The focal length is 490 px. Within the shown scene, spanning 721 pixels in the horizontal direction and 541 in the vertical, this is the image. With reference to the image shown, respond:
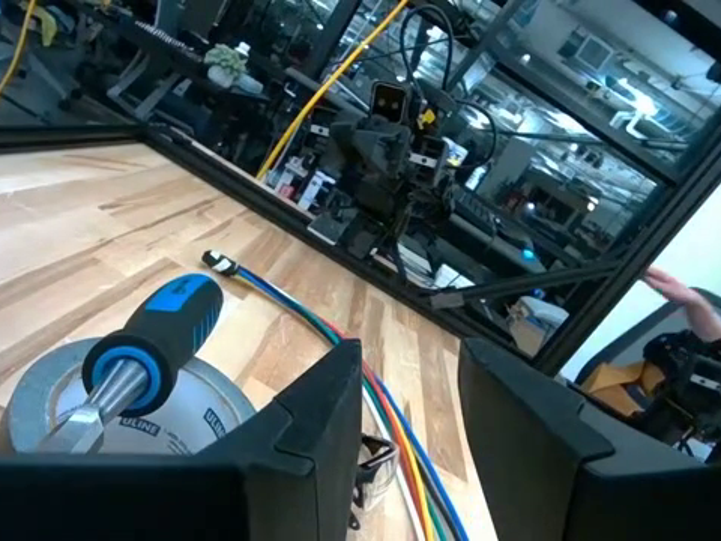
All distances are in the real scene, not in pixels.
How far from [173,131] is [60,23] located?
270.9 centimetres

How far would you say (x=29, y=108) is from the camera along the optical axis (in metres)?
2.671

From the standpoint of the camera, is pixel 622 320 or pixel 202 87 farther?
pixel 202 87

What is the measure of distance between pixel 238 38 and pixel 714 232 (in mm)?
3248

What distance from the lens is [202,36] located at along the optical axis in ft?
10.507

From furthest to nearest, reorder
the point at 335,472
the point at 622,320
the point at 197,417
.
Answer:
the point at 622,320 > the point at 197,417 > the point at 335,472

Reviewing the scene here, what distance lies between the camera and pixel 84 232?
43.4cm

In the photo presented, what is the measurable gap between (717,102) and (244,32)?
11.054 feet

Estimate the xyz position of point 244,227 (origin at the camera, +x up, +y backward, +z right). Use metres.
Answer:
(0.059, -0.671, -0.161)

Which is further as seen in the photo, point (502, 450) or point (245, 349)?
point (245, 349)

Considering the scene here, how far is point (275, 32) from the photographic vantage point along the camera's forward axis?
343.7 cm

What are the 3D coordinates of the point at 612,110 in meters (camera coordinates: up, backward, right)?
(1.200, -3.656, 1.887)

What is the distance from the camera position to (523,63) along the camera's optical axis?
377.5cm

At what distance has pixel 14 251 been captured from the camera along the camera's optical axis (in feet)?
1.175

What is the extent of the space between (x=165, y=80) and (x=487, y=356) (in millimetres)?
2922

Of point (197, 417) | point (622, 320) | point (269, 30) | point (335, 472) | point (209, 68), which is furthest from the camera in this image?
point (269, 30)

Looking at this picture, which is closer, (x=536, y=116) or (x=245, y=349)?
(x=245, y=349)

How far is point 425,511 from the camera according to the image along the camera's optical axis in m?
0.359

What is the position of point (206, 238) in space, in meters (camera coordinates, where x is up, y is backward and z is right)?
(0.038, -0.575, -0.182)

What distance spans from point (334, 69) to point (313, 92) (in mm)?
90

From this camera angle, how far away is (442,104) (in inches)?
25.99

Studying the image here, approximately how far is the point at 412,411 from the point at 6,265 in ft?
1.216

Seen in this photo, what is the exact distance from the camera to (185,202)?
630 mm
